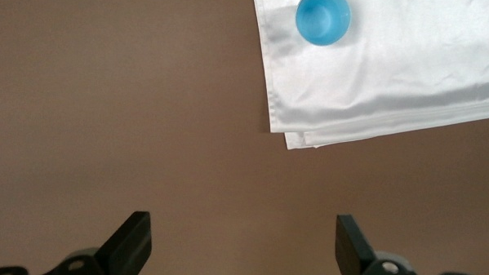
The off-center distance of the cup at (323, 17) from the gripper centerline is 8.9 cm right.
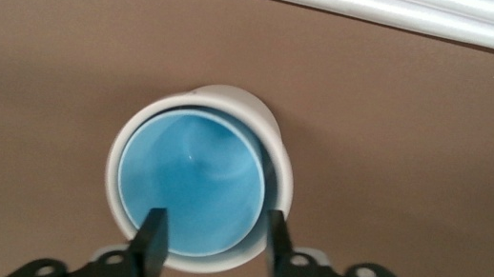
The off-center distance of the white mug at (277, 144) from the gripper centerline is 2.9 cm right.
